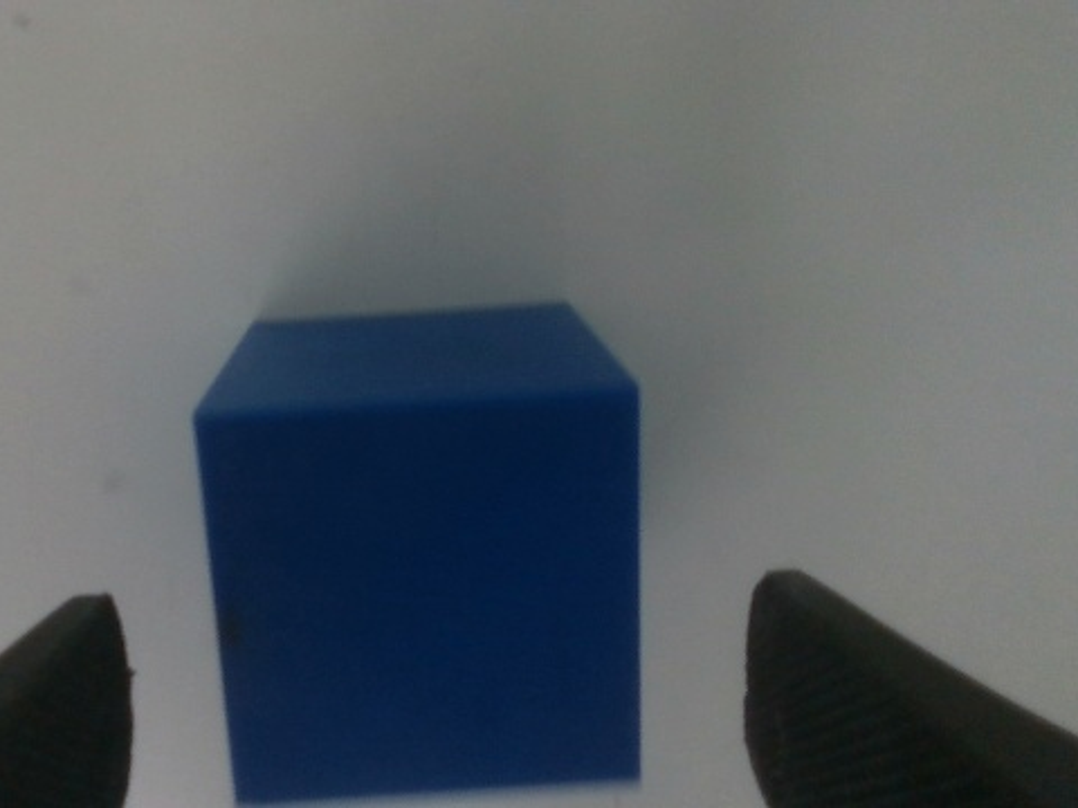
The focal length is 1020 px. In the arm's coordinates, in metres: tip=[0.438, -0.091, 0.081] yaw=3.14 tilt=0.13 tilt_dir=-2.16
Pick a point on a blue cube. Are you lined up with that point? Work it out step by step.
Blue cube: at (425, 546)
Spot straight below the gripper: (438, 630)
Gap right in the image ~ -0.001 m
Gap up in the image ~ 0.011 m
Image right, in the arm's axes = (cos(yaw), sin(yaw)) = (cos(3.14), sin(3.14)) = (-1.000, 0.002)
Image up, in the arm's axes = (-sin(yaw), cos(yaw)) = (-0.002, -1.000)
Move = gap right * image right + gap up * image up = -0.001 * (-1.000, 0.002) + 0.011 * (-0.002, -1.000) = (0.001, -0.011) m
New position = tip + move = (0.438, -0.091) + (0.001, -0.011) = (0.439, -0.102) m
Distance to move = sqrt(0.001**2 + (-0.011)**2) = 0.011 m
Lined up (within 0.02 m)? 0.011 < 0.02, so yes
